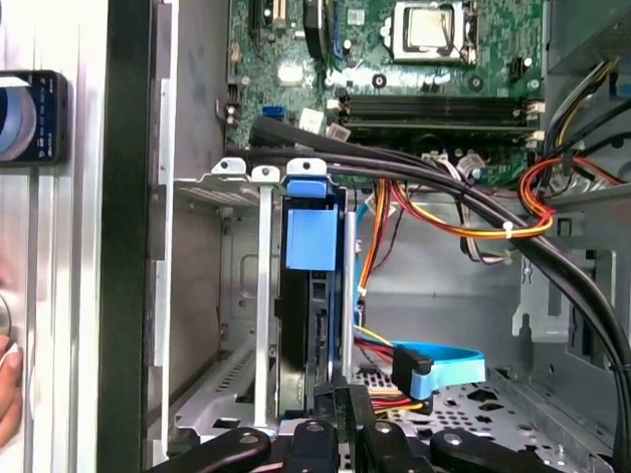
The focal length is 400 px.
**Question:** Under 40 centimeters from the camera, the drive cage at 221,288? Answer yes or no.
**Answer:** yes

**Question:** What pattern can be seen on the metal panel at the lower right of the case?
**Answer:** The metal panel has a pattern of many small dark holes punched through it.

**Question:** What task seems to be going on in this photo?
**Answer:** Someone seems to be using a gripper to work on the parts inside an open desktop computer case.

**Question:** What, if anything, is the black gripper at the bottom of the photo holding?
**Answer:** The gripper does not clearly appear to be holding anything; its jaws look closed together near the drive bay.

